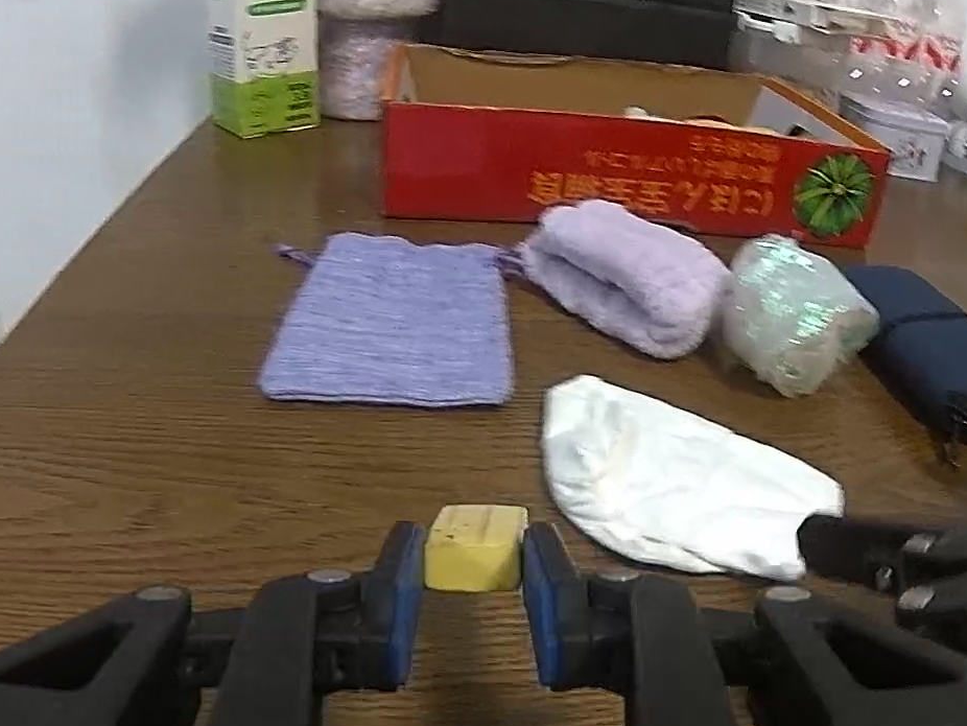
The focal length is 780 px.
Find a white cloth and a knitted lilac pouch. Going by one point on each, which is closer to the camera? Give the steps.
White cloth: at (644, 476), depth ≈ 24.8 cm
Knitted lilac pouch: at (388, 321), depth ≈ 34.0 cm
Depths: 24.8 < 34.0
Closer to the camera: white cloth
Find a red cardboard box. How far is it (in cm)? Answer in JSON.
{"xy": [488, 137], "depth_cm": 42.6}
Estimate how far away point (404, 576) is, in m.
0.11
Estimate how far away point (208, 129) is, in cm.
61.7
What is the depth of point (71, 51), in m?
0.70
